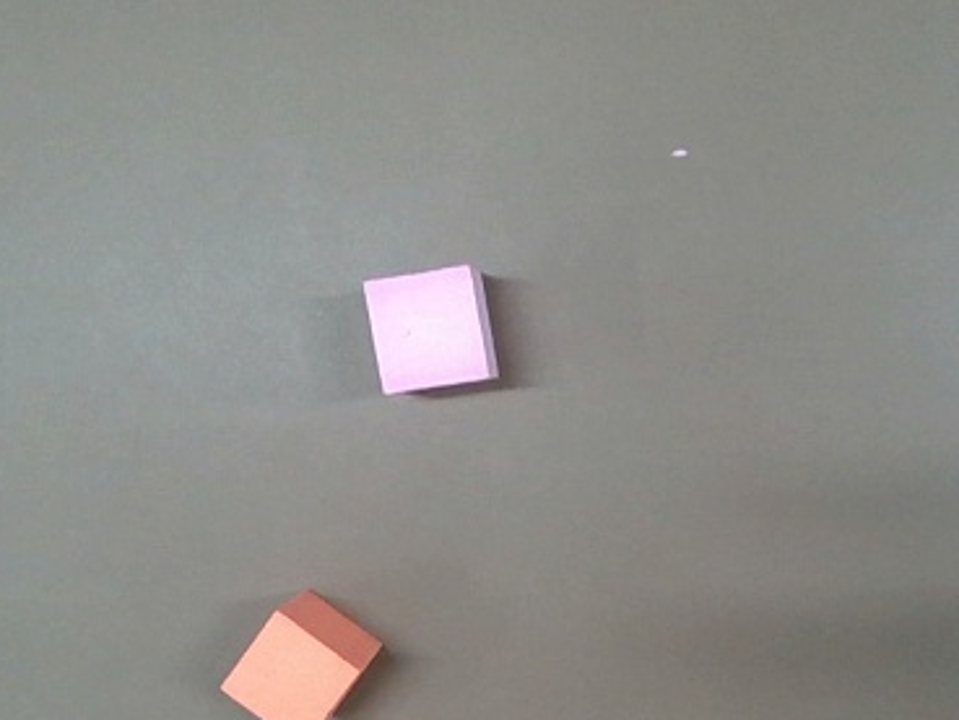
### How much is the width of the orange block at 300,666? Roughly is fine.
It's about 6 centimetres across.

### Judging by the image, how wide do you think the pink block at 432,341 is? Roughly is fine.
Somewhere near 6 centimetres.

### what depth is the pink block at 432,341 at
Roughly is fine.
Looks like 55 centimetres.

